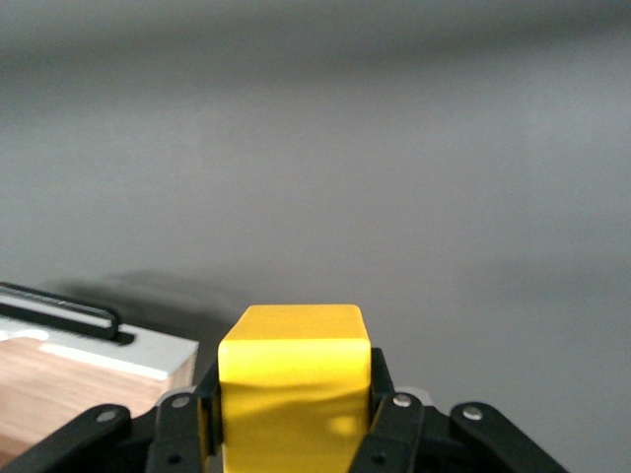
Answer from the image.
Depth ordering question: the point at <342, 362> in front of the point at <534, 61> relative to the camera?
Yes
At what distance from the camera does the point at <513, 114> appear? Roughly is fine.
475 mm
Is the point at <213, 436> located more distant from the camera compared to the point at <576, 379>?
No
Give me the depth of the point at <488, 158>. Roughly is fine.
488 mm
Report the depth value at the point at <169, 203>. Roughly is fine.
541 mm
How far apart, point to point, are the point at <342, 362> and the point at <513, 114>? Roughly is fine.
467 mm
